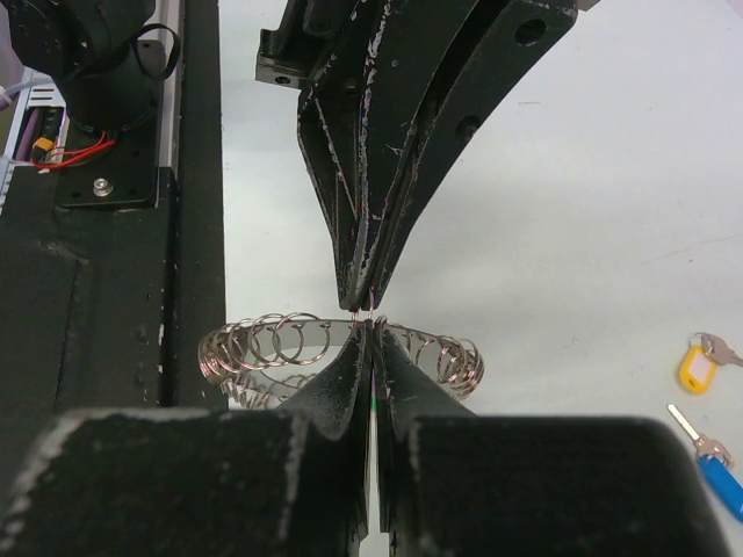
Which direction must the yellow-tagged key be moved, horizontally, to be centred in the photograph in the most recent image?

left

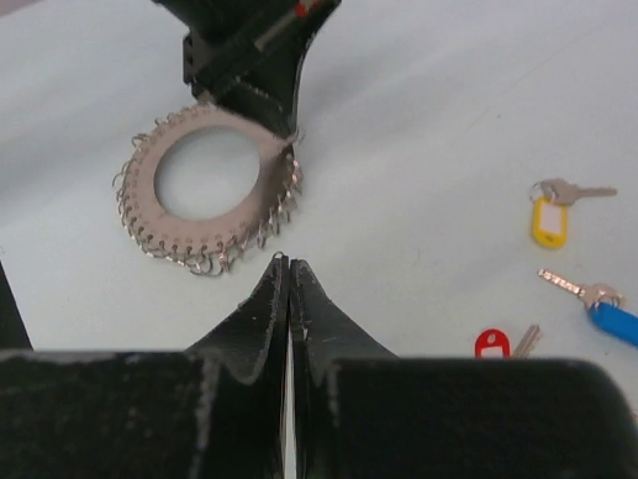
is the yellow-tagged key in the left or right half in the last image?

right

